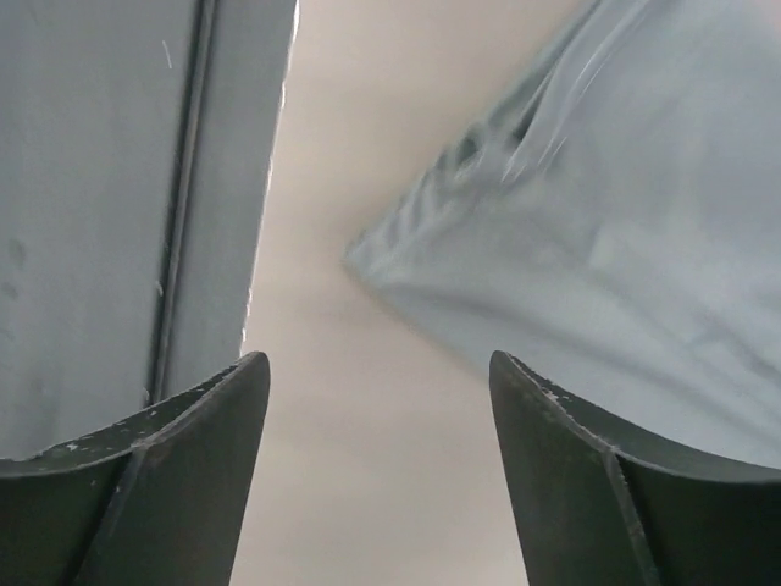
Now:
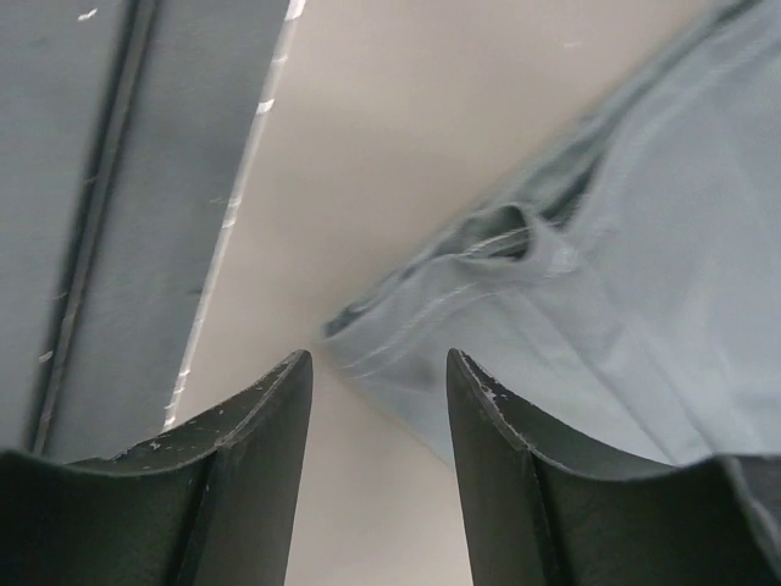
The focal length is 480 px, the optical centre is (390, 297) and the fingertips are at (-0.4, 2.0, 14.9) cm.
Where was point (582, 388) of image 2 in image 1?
[580, 286]
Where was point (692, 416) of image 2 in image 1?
[699, 307]
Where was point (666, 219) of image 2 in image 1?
[626, 125]
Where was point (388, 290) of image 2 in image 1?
[391, 215]
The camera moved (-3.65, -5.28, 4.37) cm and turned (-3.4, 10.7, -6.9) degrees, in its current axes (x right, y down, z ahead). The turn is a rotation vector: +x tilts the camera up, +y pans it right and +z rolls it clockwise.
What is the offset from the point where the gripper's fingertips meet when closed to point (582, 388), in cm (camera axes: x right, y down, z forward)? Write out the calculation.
In image 1: (580, 286)
Lens distortion: small
With the camera's turn undone = (580, 286) rotated by (3.4, -10.7, 6.9) degrees = (484, 275)
Disparity in y = 275 − 388 = -113 px
Pixels from centre = 275 − 297 = -22 px
Depth = (focal length × move down − pixels from centre × move ahead) ÷ disparity = (480 × (-5.28) − (-22) × 4.37) ÷ (-113) = (-2534.4 − (-96.14)) ÷ (-113) = -2438.26 ÷ (-113) = 21.6 cm
Right of the camera = (x − centre x) × depth ÷ focal length = (582 − 390) × 21.6 ÷ 480 = 8.6 cm
Down from the camera = (y − centre y) × depth ÷ focal length = (388 − 297) × 21.6 ÷ 480 = 4.1 cm
Offset = (right, down, depth) − fingertips = (8.6, 4.1, 21.6) − (-0.4, 2.0, 14.9) = (9.0, 2.1, 6.7) cm
Between the fingers? no
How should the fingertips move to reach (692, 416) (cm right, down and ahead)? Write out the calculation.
In image 1: (699, 307)
Lens distortion: small
With the camera's turn undone = (699, 307) rotated by (3.4, -10.7, 6.9) degrees = (583, 307)
Disparity in x = 583 − 692 = -109 px
Pixels from centre = 583 − 390 = 193 px
Depth = (focal length × move right − pixels from centre × move ahead) ÷ disparity = (480 × (-3.65) − 193 × 4.37) ÷ (-109) = (-1752 − 843.41) ÷ (-109) = -2595.41 ÷ (-109) = 23.8 cm
Right of the camera ≈ 15.2 cm
Down from the camera ≈ 6.0 cm
Offset = (right, down, depth) − fingertips = (15.2, 6.0, 23.8) − (-0.4, 2.0, 14.9) = (15.6, 4.0, 8.9) cm
Between the fingers? no
